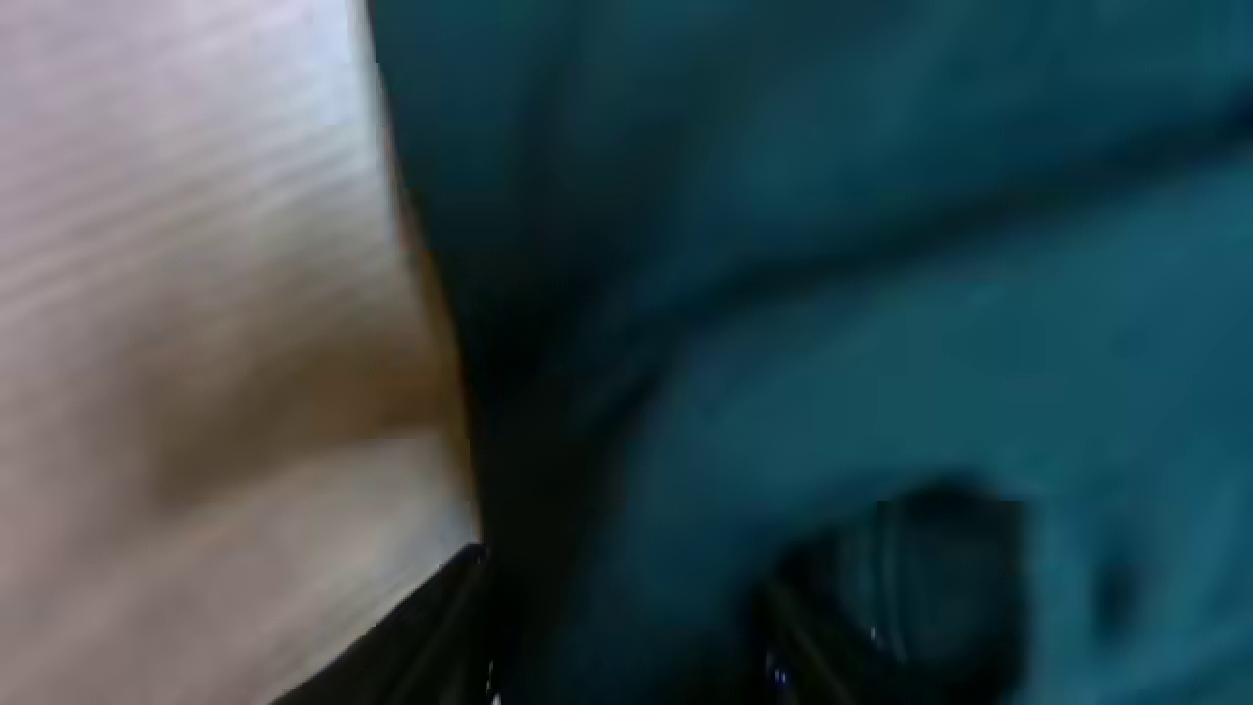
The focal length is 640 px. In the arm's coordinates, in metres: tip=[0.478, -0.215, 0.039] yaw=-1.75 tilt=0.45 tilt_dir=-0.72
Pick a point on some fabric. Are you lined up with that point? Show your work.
Fabric: at (842, 245)
Where the gripper would land: (576, 499)
Error right in the picture ~ 0.058 m
Error up in the picture ~ 0.054 m
Picture right, in the arm's axes = (cos(yaw), sin(yaw)) = (cos(-1.75), sin(-1.75)) = (-0.178, -0.984)
Picture up, in the arm's axes = (-sin(yaw), cos(yaw)) = (0.984, -0.178)
Move = error right * picture right + error up * picture up = 0.058 * (-0.178, -0.984) + 0.054 * (0.984, -0.178) = (0.043, -0.067) m
New position = tip + move = (0.478, -0.215) + (0.043, -0.067) = (0.521, -0.282) m
Length of the move = sqrt(0.043**2 + (-0.067)**2) = 0.080 m
Lined up (within 0.02 m)? 0.080 >= 0.02, so no
